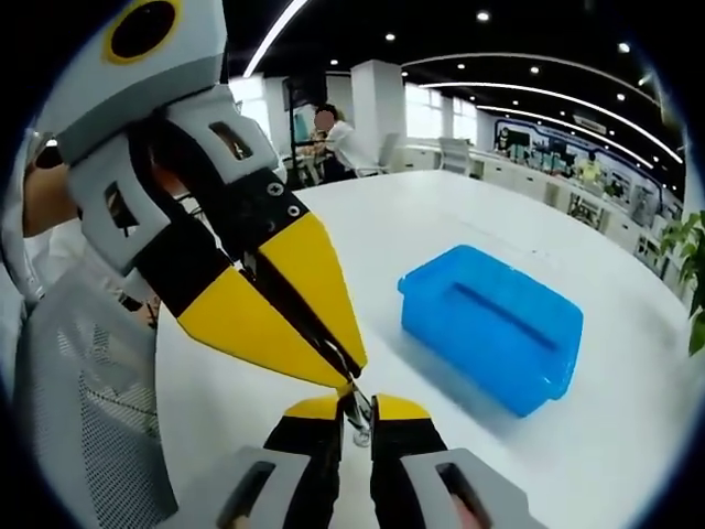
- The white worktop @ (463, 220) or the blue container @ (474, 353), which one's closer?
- The blue container.
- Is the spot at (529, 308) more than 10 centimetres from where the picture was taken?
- Yes.
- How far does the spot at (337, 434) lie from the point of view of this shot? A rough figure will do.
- 7 centimetres.
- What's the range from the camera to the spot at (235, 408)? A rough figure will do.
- 16 centimetres.
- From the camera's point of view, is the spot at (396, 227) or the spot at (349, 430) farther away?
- The spot at (396, 227).
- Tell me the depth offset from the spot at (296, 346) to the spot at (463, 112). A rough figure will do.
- 394 centimetres.
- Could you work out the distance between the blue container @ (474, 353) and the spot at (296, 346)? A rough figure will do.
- 15 centimetres.
